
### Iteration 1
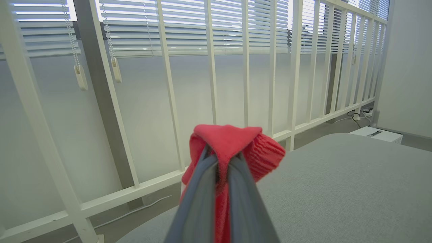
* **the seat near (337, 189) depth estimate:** 14.5 inches
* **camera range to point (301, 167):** 17.6 inches
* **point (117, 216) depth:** 25.1 inches
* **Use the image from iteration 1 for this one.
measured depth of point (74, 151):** 23.0 inches

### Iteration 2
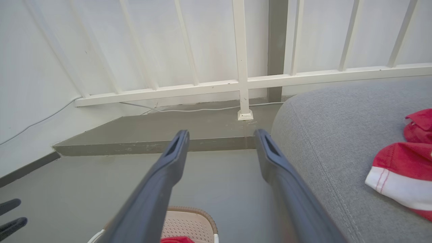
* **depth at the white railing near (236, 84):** 26.7 inches
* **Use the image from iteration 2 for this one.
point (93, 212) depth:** 22.8 inches
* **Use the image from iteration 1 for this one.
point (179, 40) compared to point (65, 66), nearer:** Point (65, 66)

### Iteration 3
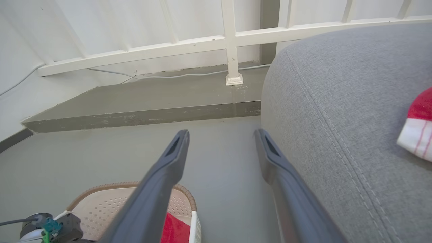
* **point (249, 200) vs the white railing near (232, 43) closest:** Point (249, 200)
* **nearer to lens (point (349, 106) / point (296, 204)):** Point (296, 204)
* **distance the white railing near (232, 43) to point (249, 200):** 19.6 inches
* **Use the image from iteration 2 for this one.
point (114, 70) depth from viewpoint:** 31.0 inches

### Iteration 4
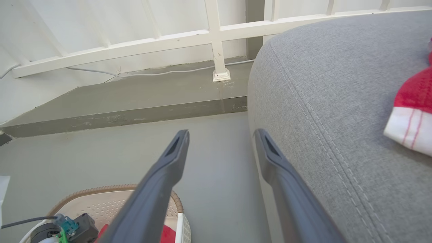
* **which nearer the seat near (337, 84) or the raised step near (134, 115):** The seat
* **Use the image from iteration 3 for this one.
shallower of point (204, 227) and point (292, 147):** Point (292, 147)
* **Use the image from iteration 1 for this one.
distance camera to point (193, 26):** 26.0 inches
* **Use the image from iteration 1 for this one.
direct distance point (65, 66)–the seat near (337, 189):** 33.5 inches
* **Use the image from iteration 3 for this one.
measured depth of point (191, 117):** 25.4 inches
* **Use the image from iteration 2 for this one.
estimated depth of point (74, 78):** 29.3 inches
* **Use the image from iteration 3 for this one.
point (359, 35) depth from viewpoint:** 9.5 inches
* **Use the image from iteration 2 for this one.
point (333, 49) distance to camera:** 29.9 inches
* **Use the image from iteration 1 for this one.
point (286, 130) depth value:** 41.3 inches
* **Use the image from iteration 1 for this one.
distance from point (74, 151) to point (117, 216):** 11.9 inches
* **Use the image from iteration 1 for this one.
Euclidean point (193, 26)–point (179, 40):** 3.2 inches
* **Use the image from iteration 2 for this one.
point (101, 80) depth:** 33.0 inches
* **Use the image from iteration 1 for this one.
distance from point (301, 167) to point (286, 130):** 25.3 inches
